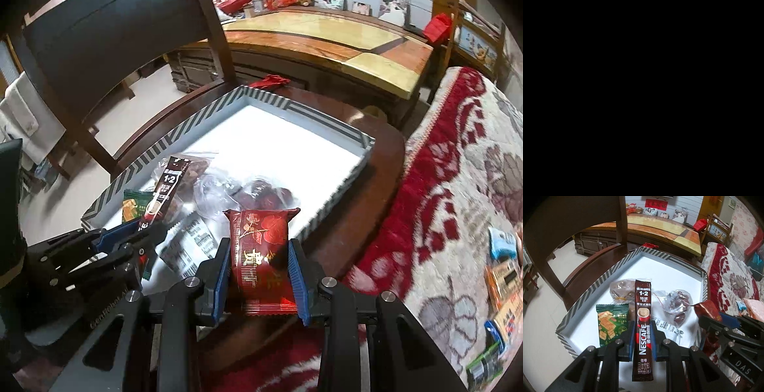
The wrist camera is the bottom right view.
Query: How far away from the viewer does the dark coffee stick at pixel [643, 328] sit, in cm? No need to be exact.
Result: About 11 cm
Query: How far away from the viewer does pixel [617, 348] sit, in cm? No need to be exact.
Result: About 7 cm
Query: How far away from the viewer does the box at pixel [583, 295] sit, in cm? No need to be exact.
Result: About 15 cm
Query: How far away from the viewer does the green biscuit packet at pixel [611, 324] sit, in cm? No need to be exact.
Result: About 13 cm
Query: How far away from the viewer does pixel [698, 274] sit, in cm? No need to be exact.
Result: About 24 cm
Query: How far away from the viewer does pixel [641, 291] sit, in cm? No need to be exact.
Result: About 14 cm
